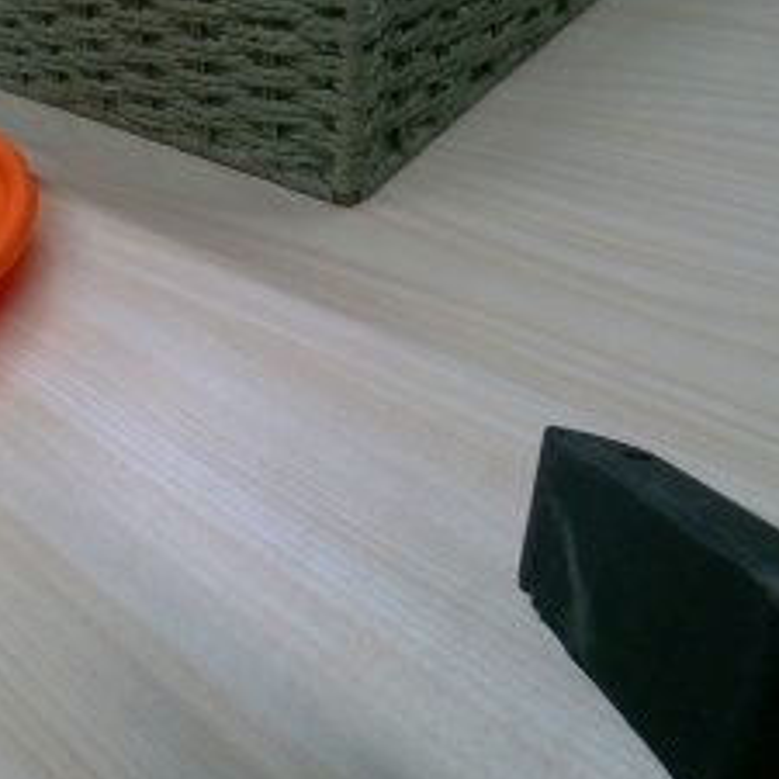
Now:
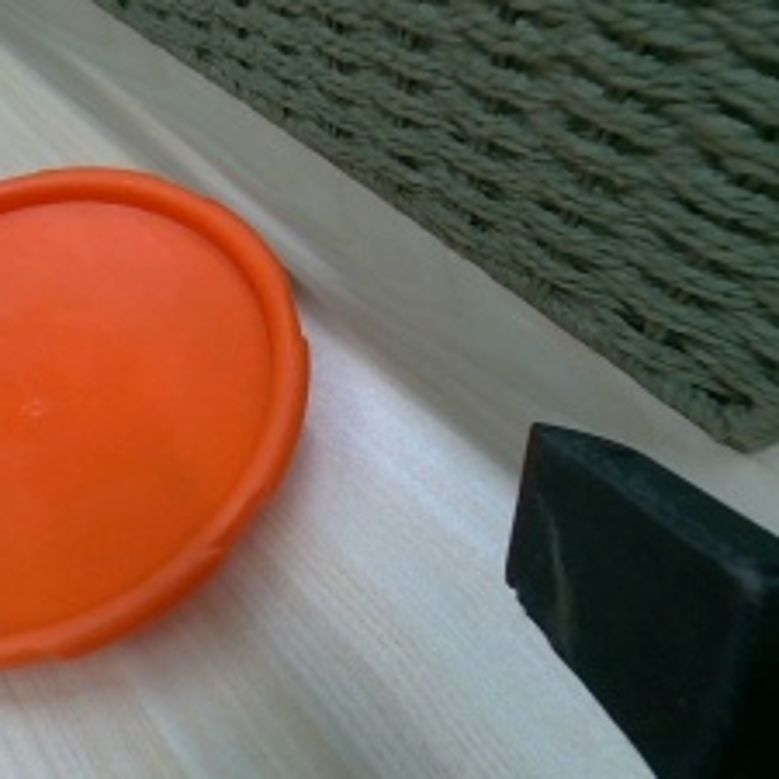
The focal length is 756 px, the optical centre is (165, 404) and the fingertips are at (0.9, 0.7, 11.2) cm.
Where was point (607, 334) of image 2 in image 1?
[250, 151]
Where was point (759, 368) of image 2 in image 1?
[325, 124]
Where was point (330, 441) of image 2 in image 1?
[63, 253]
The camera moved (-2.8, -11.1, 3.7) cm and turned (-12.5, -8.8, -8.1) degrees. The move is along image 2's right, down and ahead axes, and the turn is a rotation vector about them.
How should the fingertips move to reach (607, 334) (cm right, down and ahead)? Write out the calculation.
Same point in image 1: (250, 151)
Lens distortion: small
Without the rotation = (250, 151) rotated by (12.5, 8.8, 8.1) degrees = (440, -37)
Disparity in y = -37 - 334 = -371 px
Pixels from centre = -37 - 404 = -441 px
Depth = (focal length * move down - pixels from centre * move ahead) / disparity = (756 * (-11.1) - (-441) * 3.7) / (-371) = (-8391.6 - (-1631.7)) / (-371) = -6759.9 / (-371) = 18.2 cm
Right of the camera ~ 10.8 cm
Down from the camera ~ -1.7 cm
From the fingertips = (right, down, depth) - fingertips = (10.8, -1.7, 18.2) - (0.9, 0.7, 11.2) = (9.9, -2.4, 7.0) cm
Would the fingertips close on that exact spot? no
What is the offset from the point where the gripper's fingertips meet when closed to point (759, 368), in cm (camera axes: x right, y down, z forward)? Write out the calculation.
Same point in image 1: (325, 124)
Lens distortion: small
Without the rotation = (325, 124) rotated by (12.5, 8.8, 8.1) degrees = (537, -65)
Disparity in y = -65 - 368 = -433 px
Pixels from centre = -65 - 404 = -469 px
Depth = (focal length * move down - pixels from centre * move ahead) / disparity = (756 * (-11.1) - (-469) * 3.7) / (-433) = (-8391.6 - (-1735.3)) / (-433) = -6656.3 / (-433) = 15.4 cm
Right of the camera ~ 12.3 cm
Down from the camera ~ -0.7 cm
From the fingertips = (right, down, depth) - fingertips = (12.3, -0.7, 15.4) - (0.9, 0.7, 11.2) = (11.4, -1.4, 4.2) cm
Would the fingertips close on that exact spot? no
